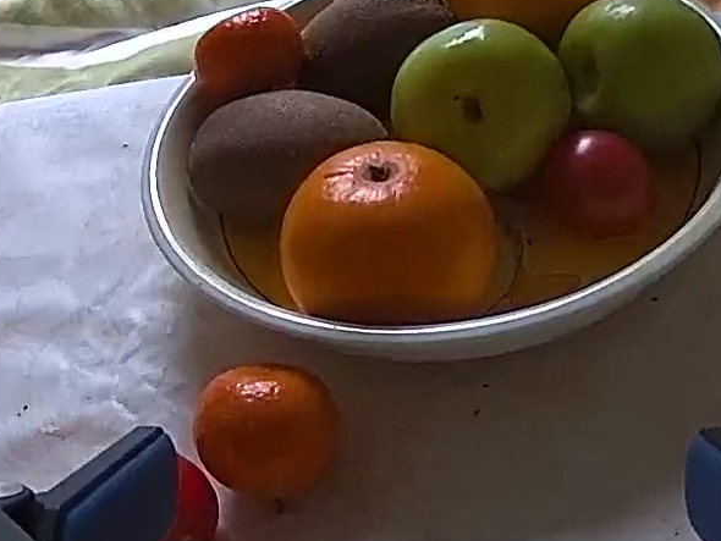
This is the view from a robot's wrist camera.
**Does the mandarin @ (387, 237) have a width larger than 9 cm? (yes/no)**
no

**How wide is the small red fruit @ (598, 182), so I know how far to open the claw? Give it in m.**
around 0.035 m

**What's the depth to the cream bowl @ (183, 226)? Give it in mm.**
around 276 mm

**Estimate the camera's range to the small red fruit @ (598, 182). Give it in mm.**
around 260 mm

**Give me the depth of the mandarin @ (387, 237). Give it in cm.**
around 23.0 cm

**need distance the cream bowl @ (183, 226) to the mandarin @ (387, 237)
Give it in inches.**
around 3.2 in

